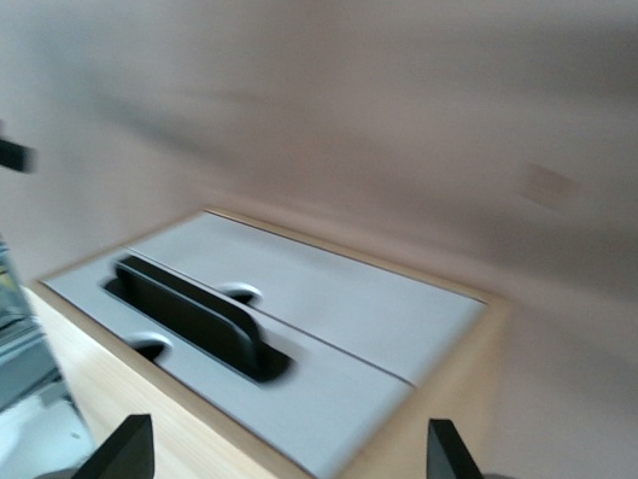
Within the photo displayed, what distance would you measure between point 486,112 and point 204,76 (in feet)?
0.934

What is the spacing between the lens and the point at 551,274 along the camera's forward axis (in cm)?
30.4

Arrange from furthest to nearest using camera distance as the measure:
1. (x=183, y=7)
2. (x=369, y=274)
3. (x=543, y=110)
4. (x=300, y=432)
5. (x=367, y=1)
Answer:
(x=183, y=7) → (x=369, y=274) → (x=367, y=1) → (x=543, y=110) → (x=300, y=432)

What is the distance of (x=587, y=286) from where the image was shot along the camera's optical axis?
0.291 meters

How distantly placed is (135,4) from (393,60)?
0.314 meters

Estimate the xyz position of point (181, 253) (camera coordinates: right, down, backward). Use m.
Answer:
(-0.128, 0.014, -0.437)

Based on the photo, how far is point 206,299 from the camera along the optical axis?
30.0 cm

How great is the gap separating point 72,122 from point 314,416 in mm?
637

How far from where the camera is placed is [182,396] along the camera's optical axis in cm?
27.2

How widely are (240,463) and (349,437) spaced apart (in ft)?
0.195

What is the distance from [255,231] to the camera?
468 mm

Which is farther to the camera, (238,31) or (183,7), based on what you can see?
(183,7)

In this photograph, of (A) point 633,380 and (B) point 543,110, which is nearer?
(B) point 543,110

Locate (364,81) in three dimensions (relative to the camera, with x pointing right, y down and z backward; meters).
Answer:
(0.033, -0.114, -0.342)

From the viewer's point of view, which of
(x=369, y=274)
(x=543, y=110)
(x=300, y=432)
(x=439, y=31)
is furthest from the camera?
(x=369, y=274)

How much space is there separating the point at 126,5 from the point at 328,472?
49.9cm

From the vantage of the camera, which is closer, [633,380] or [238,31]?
[633,380]

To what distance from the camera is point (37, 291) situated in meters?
0.396

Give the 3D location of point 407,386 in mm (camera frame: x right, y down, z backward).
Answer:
(50, 84, -261)

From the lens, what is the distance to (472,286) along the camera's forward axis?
0.348 m

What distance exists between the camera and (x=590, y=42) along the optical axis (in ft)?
0.796

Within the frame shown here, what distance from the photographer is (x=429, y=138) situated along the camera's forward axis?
12.80 inches

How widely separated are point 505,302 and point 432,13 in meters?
0.199
